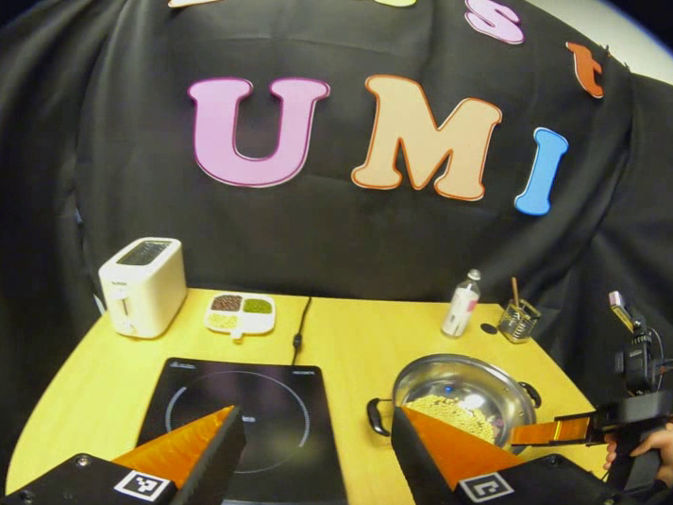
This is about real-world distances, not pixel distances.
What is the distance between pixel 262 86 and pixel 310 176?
27.1 cm

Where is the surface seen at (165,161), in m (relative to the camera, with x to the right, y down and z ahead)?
(-0.397, -0.255, 0.606)

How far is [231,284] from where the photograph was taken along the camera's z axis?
0.743 meters

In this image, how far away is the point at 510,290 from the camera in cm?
85.9

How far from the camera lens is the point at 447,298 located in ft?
2.760

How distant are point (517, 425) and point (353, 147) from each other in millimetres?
703

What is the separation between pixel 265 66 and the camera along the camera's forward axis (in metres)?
0.553

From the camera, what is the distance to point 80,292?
0.609 meters

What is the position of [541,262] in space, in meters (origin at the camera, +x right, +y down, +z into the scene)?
(0.670, 0.020, 0.824)

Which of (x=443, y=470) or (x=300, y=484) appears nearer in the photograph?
(x=443, y=470)

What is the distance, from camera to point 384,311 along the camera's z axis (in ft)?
2.554

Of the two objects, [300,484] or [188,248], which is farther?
[188,248]

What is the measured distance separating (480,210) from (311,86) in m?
0.538

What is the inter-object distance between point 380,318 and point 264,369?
38.0 centimetres

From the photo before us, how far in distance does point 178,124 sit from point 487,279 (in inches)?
37.72

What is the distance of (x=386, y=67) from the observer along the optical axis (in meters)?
0.577

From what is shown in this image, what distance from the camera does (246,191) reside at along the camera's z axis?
662mm

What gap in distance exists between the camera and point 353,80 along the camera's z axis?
584 millimetres

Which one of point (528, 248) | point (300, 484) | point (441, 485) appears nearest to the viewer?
point (441, 485)

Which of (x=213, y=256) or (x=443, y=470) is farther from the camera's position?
(x=213, y=256)

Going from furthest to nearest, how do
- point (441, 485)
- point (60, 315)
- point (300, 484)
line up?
point (60, 315) > point (300, 484) > point (441, 485)

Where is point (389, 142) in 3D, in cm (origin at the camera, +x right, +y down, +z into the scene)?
(12.1, -28.6, 63.8)

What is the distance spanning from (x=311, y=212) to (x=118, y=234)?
1.684 feet
